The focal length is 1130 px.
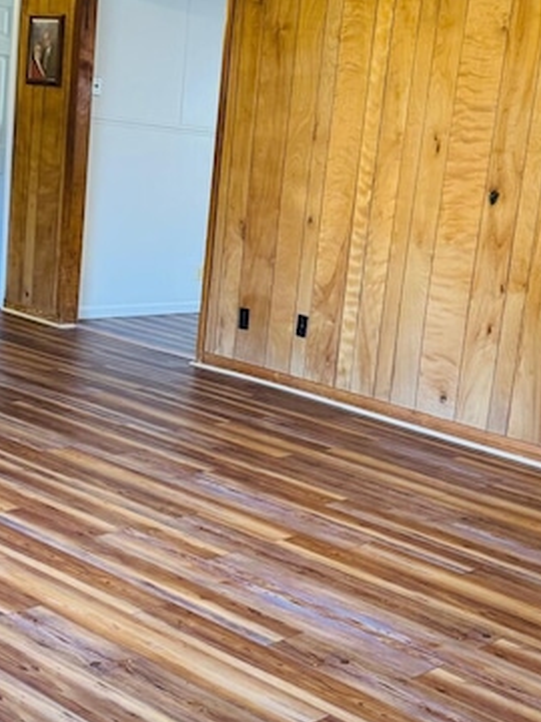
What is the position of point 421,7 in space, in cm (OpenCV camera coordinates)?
(71, -166, 534)

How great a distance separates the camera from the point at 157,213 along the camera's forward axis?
7.56 metres

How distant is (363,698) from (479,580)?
99cm

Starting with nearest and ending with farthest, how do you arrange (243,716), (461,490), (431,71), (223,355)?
(243,716), (461,490), (431,71), (223,355)

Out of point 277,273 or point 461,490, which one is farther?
point 277,273

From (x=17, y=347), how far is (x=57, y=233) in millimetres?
1038

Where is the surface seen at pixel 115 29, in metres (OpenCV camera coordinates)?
(-0.95, -2.02, 7.02)

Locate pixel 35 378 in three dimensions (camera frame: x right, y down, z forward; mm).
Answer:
(-1160, 88, 5621)

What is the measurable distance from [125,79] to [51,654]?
5.11 meters

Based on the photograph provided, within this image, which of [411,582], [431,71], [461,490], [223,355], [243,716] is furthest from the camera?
[223,355]

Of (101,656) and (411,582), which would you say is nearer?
(101,656)

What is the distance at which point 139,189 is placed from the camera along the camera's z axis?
7.40 meters

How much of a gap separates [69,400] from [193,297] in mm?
2904

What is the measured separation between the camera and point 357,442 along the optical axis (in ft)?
16.7

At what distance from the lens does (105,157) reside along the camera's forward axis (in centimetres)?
716

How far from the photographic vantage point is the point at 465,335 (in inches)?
208

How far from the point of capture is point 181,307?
7.97 metres

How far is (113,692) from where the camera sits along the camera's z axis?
2527 millimetres

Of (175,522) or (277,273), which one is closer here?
(175,522)

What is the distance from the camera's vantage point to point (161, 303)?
7.83 metres

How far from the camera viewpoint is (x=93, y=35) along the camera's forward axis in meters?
6.90

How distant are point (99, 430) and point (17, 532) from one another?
4.30 ft

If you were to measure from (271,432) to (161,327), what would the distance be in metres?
2.43
